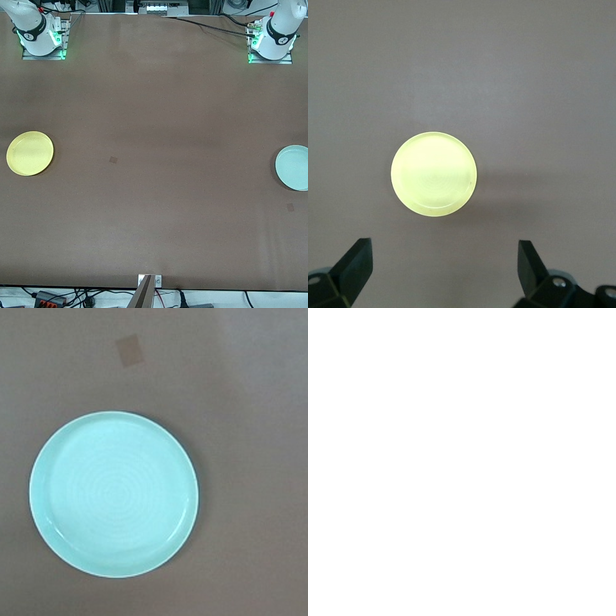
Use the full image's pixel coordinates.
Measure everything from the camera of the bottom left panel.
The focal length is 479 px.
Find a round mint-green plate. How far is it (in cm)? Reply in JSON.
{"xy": [113, 494], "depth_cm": 53.6}
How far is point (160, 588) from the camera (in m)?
0.56
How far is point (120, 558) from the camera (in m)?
0.55
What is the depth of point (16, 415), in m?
0.52
